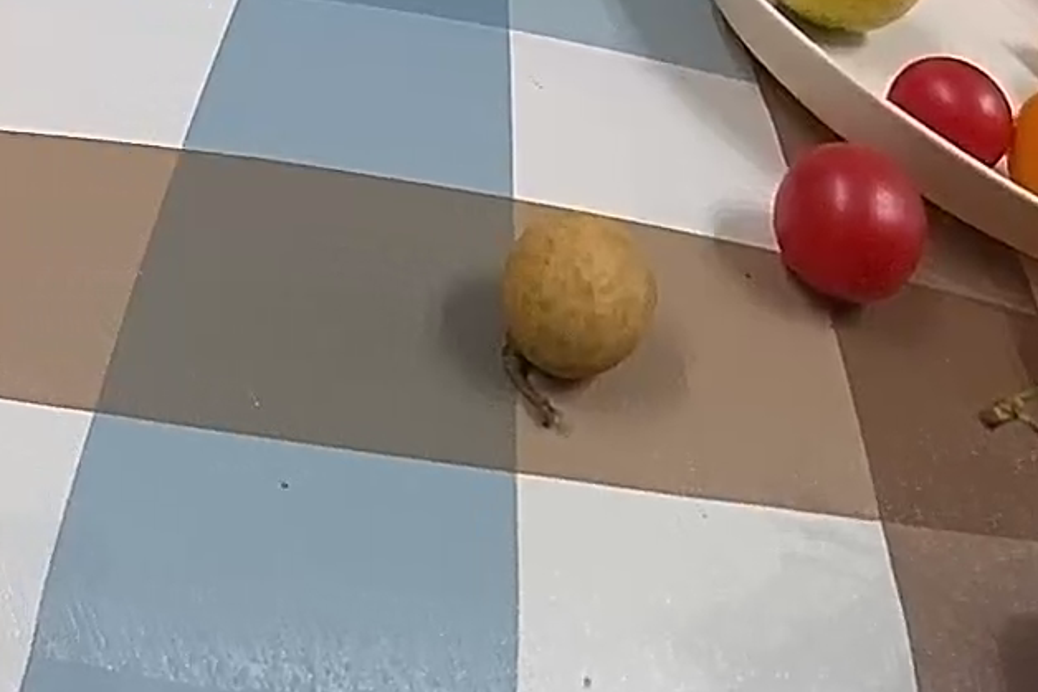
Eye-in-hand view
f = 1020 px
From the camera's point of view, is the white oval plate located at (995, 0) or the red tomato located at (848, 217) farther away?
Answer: the white oval plate
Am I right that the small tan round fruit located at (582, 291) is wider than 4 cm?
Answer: no
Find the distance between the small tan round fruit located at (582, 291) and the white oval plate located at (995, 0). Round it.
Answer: ~27 cm
